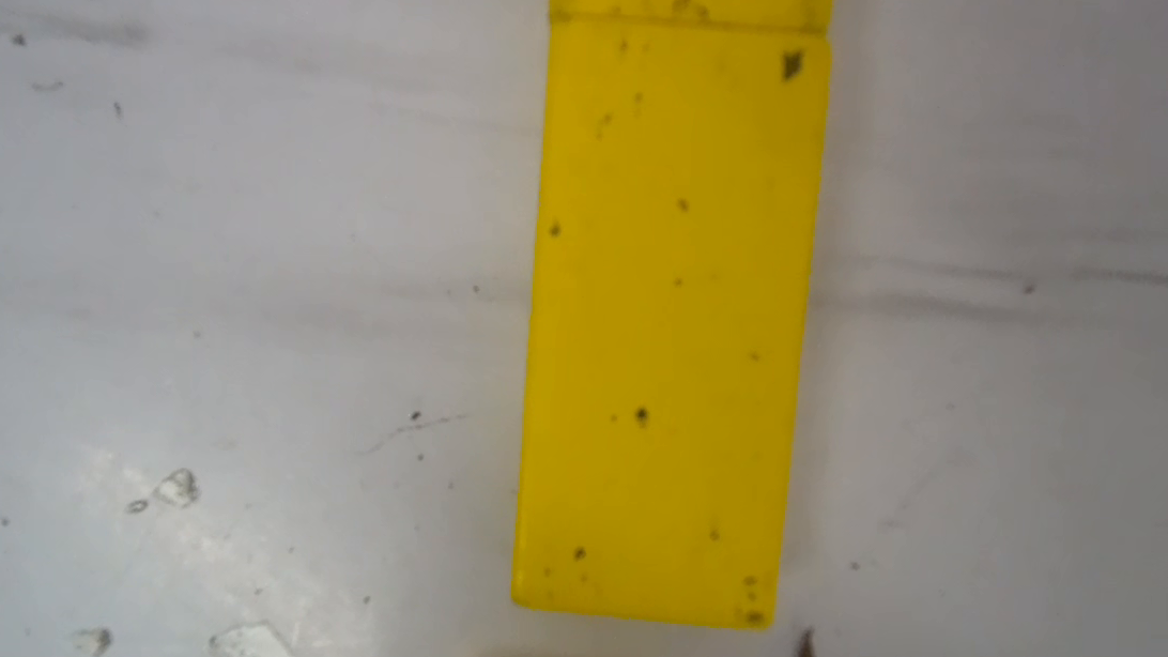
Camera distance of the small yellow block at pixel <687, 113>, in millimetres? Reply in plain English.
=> The small yellow block at pixel <687, 113> is at a depth of 76 millimetres.
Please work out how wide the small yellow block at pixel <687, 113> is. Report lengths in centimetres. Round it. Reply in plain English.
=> From the image, the width of the small yellow block at pixel <687, 113> is estimated at 3 centimetres.
